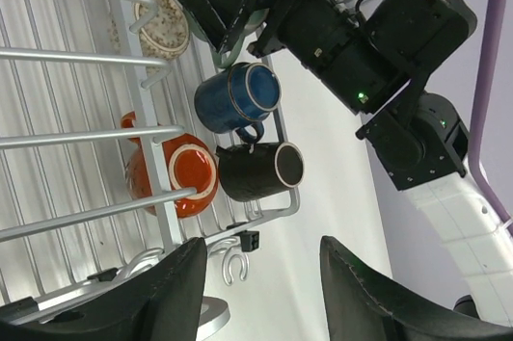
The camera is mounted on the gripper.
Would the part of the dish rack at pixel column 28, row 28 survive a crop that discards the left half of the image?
no
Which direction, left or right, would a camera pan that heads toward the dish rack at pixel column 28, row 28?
left
